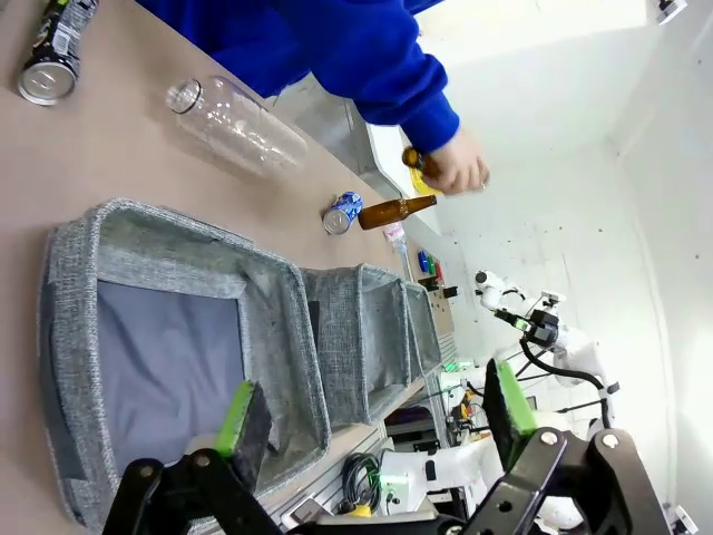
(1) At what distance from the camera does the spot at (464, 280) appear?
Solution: 140.5 inches.
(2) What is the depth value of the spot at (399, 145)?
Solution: 70.3 inches.
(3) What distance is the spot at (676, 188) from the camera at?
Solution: 84.3 inches.
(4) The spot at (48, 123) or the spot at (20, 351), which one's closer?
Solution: The spot at (20, 351).
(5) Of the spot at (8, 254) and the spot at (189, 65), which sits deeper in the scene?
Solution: The spot at (189, 65).
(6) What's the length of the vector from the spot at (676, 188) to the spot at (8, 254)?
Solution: 126.1 inches.
